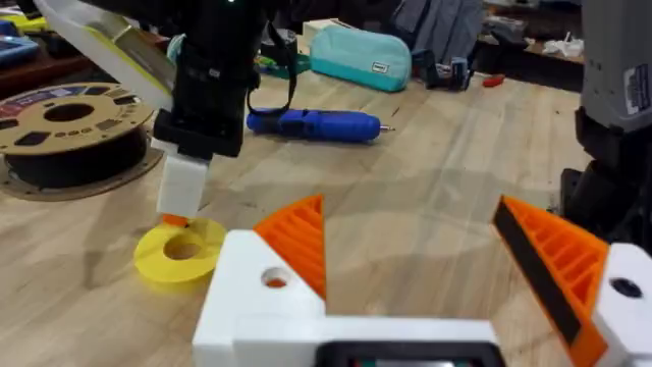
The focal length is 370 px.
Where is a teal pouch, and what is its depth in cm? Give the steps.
Position in the image: (361, 56)
Opposite edges: (312, 44), (411, 69)
Span in pixels = sqrt((411 - 312)^2 + (69 - 44)^2) = 102 px
Physical span: about 22.4 cm
Distance from the camera = focal length * physical span / span in pixels = 370 * 22.4 / 102 = 81.3 cm
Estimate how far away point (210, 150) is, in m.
0.290
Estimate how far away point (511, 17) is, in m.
1.913
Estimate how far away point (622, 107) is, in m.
0.323
